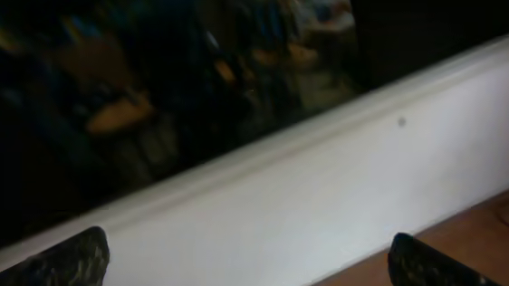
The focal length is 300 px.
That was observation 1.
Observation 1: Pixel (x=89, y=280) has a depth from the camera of 8.4 cm.
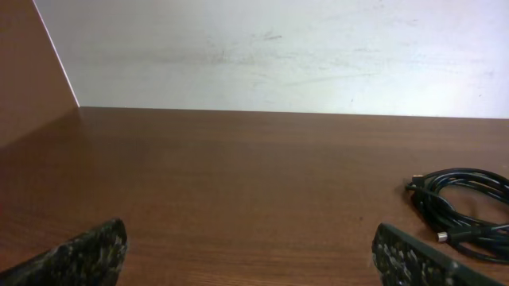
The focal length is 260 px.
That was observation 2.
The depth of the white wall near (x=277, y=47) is 55.9 cm.
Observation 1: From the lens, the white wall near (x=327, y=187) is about 60.9 cm away.
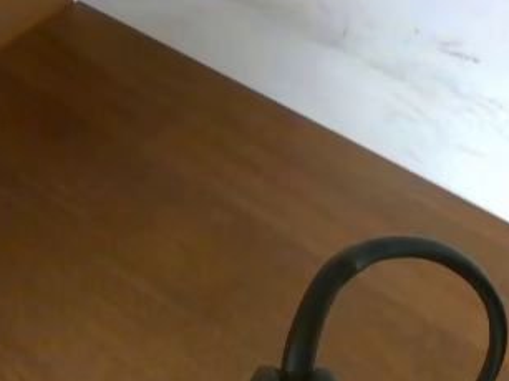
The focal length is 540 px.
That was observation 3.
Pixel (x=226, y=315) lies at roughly 50.6 cm from the camera.
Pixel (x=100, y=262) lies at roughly 54.1 cm from the camera.
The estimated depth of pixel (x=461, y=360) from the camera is 47.5 cm.
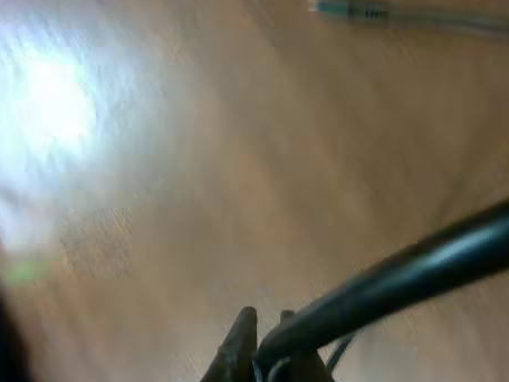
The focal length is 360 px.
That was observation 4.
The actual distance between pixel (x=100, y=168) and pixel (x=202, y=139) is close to 8.7 cm.
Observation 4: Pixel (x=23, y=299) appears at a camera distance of 30.7 cm.
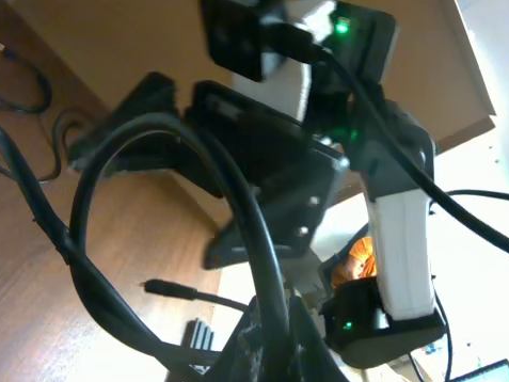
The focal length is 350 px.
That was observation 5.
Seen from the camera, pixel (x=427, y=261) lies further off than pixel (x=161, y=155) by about 9.8 cm.
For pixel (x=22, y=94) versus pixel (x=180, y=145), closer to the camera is pixel (x=180, y=145).
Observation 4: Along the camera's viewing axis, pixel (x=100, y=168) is 28.1 cm out.
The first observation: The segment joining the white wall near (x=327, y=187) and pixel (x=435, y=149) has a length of 26.9 cm.
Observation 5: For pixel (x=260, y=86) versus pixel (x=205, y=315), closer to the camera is pixel (x=260, y=86).
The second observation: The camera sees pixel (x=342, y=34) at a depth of 52.8 cm.
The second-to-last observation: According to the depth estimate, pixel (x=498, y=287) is 20.3 cm from the camera.
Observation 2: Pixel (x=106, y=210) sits 35.2 cm from the camera.
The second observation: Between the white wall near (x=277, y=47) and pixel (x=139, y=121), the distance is 36.0 cm.
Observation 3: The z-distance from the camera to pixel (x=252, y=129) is 63.9 cm.
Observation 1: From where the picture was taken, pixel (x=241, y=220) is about 58.4 cm away.
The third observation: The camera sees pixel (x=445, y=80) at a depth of 49.0 cm.
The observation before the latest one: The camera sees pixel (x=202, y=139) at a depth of 25.5 cm.
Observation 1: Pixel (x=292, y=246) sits 65.1 cm from the camera.
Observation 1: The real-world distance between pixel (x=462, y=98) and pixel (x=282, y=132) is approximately 39.6 cm.
